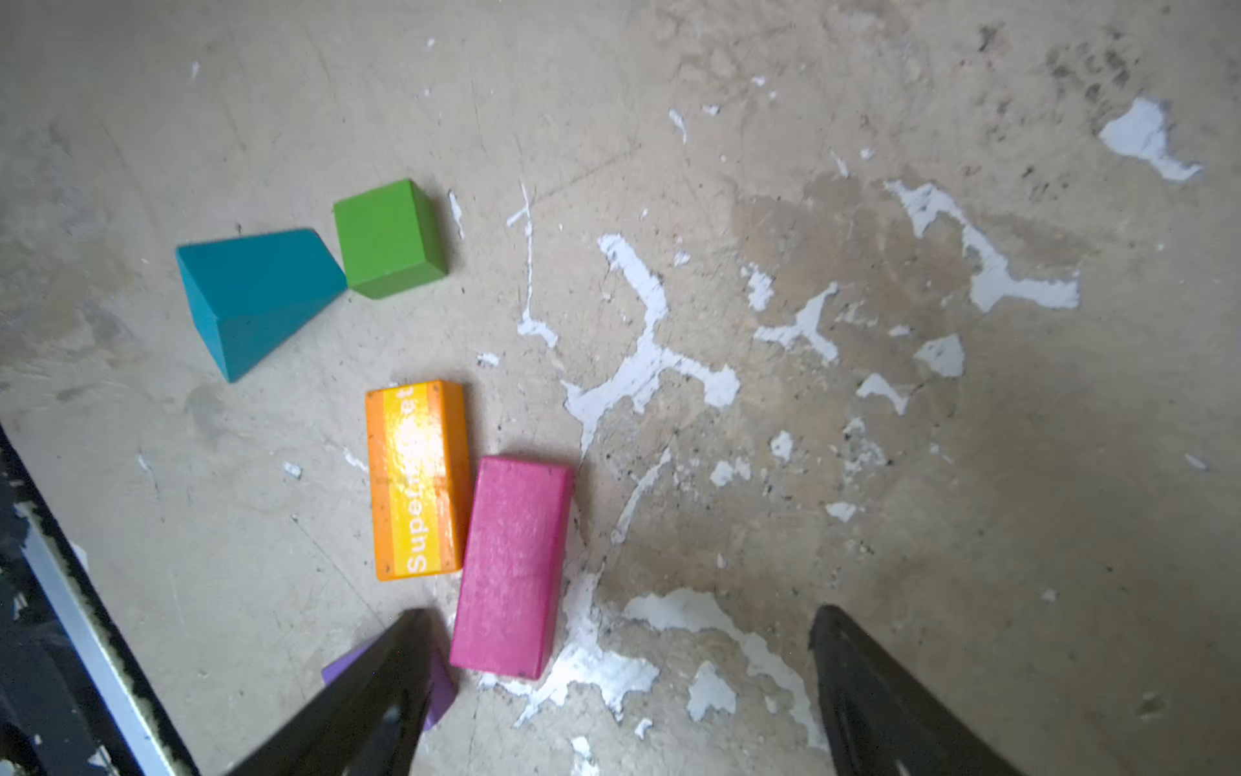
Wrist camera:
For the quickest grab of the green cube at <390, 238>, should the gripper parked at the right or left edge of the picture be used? Left
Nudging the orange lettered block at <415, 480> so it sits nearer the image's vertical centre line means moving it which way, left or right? Right
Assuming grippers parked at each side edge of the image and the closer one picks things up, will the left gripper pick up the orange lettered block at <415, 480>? Yes
